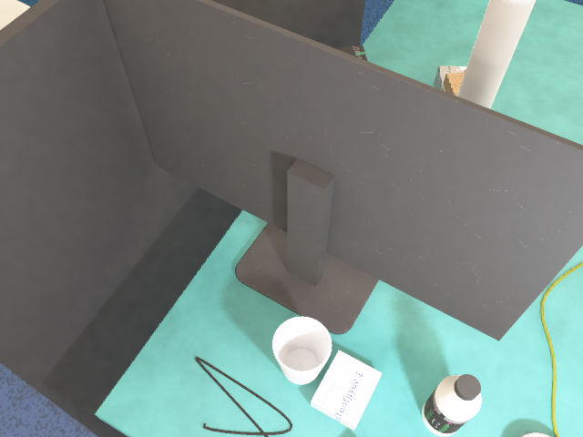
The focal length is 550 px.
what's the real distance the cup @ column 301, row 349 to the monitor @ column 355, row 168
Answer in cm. Estimated: 33.1 cm.
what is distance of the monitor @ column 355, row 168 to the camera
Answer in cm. It's roughly 65.9 cm from the lens.
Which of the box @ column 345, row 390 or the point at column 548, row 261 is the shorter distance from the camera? the point at column 548, row 261
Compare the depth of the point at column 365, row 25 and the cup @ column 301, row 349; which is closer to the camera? The cup @ column 301, row 349 is in front.
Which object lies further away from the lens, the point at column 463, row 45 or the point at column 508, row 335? The point at column 463, row 45 is farther.
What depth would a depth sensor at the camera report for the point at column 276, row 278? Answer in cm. Somewhere near 91.2 cm.
